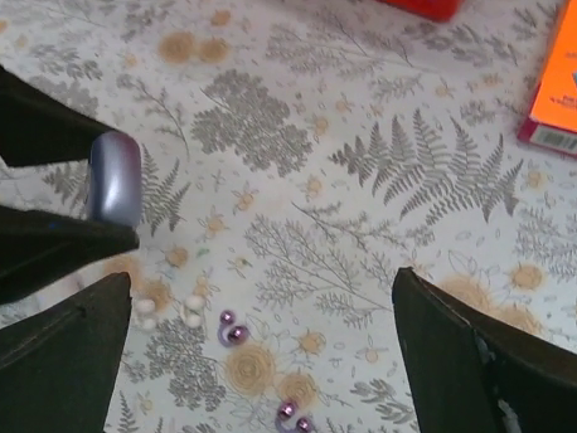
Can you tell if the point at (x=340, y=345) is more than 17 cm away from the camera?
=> Yes.
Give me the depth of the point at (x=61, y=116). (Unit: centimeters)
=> 27.0 cm.
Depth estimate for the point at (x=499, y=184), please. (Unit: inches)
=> 16.2 in.
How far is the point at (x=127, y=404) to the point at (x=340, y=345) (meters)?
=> 0.185 m.
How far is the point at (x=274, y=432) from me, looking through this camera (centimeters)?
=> 38.2 cm.
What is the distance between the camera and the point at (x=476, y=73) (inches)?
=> 17.4 in.
